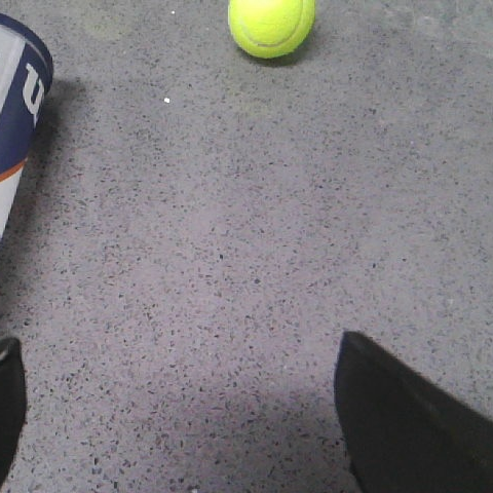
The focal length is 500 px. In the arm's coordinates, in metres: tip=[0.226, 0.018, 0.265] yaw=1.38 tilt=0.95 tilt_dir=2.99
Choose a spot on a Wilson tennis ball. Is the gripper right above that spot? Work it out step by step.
Wilson tennis ball: at (269, 28)
Spot straight below the gripper: (213, 482)
Offset right in the picture ≈ 0.056 m
Offset up in the picture ≈ 0.298 m
Picture right, in the arm's axes = (cos(yaw), sin(yaw)) = (cos(1.38), sin(1.38)) = (0.190, 0.982)
Picture up, in the arm's axes = (-sin(yaw), cos(yaw)) = (-0.982, 0.190)
Move = offset right * picture right + offset up * picture up = 0.056 * (0.190, 0.982) + 0.298 * (-0.982, 0.190) = (-0.282, 0.112) m
Target = tip + move = (0.226, 0.018) + (-0.282, 0.112) = (-0.056, 0.130) m
Distance to move = sqrt((-0.282)^2 + 0.112^2) = 0.303 m
Lined up (within 0.02 m)? 0.303 >= 0.02, so no
